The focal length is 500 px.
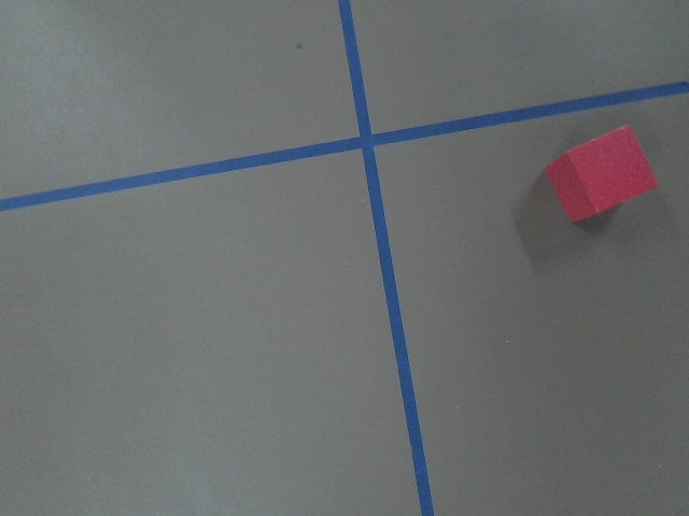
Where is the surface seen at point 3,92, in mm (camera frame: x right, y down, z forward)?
(-303, -149, 441)

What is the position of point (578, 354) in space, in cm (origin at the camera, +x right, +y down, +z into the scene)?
(19.1, 7.7, 40.7)

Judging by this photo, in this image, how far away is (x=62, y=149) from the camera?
0.44 metres

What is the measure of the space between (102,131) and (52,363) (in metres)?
0.21

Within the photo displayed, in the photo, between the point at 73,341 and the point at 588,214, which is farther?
the point at 73,341

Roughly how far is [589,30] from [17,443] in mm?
600

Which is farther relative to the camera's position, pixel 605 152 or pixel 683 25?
pixel 683 25

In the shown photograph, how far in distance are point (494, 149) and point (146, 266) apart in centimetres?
31.1

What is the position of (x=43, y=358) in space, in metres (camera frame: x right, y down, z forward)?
(-0.259, 0.085, 0.429)

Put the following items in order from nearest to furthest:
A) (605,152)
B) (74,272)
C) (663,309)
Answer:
(605,152) → (663,309) → (74,272)

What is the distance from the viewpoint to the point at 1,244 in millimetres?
435

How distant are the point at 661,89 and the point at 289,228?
1.086ft

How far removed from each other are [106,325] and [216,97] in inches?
8.59

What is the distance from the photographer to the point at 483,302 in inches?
16.25

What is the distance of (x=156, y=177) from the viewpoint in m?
0.43

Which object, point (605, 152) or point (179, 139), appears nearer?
point (605, 152)

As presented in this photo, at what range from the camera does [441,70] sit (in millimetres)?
423

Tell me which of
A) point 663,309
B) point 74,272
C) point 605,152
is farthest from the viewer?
point 74,272

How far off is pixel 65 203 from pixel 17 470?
0.764 ft

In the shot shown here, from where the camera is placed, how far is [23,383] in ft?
1.41

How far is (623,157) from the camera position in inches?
14.29

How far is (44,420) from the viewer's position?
42.7 centimetres

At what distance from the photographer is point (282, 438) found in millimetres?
416
